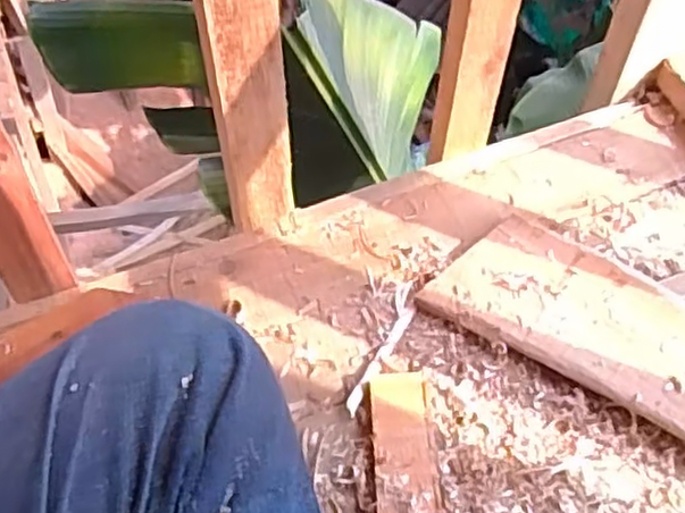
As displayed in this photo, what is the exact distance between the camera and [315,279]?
694 mm

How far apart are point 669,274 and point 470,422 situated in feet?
0.76

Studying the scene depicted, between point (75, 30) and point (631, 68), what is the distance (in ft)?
2.00

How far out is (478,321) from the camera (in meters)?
0.64

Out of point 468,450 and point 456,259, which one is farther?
point 456,259

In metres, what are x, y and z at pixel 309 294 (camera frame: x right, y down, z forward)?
(-0.029, 0.033, 0.685)

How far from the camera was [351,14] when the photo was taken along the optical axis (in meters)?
1.21

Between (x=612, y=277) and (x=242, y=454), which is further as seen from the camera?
(x=612, y=277)

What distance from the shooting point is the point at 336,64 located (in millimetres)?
1038

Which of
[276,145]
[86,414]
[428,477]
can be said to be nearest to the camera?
[86,414]

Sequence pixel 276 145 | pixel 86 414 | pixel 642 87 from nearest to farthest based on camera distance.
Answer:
pixel 86 414, pixel 276 145, pixel 642 87

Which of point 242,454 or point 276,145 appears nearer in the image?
point 242,454

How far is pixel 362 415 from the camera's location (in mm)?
618

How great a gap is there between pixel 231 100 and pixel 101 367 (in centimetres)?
27.0

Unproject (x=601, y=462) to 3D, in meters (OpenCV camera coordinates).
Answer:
(0.196, 0.156, 0.590)

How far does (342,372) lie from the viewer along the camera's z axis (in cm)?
64.0

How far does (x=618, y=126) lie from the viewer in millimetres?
786

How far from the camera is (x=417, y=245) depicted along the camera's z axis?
70.3cm

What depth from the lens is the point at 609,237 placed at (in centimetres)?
71.0

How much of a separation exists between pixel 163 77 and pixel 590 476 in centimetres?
67.7

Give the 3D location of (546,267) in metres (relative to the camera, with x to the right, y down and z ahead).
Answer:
(0.175, 0.009, 0.667)

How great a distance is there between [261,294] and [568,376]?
0.27 meters

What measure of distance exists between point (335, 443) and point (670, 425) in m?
0.25
